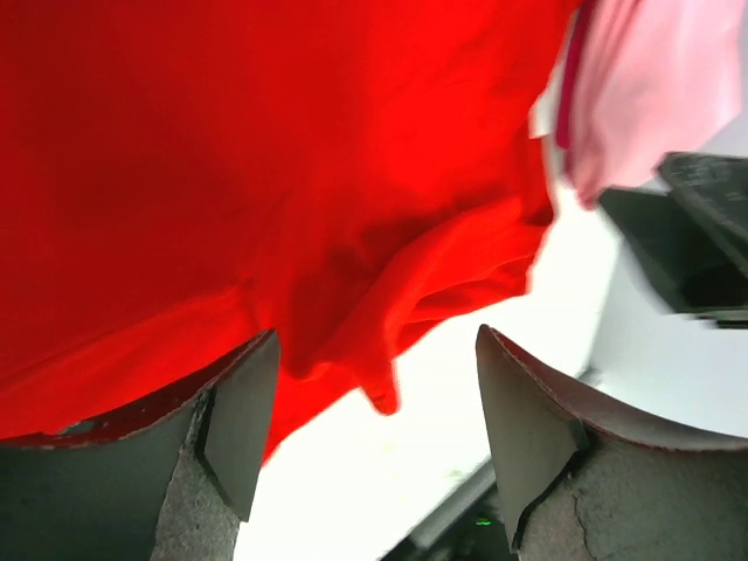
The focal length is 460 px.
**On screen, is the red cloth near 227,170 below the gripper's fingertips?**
No.

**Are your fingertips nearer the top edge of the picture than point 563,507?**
Yes.

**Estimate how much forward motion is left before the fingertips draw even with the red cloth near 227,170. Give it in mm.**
44mm.

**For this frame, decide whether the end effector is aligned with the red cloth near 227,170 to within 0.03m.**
No.

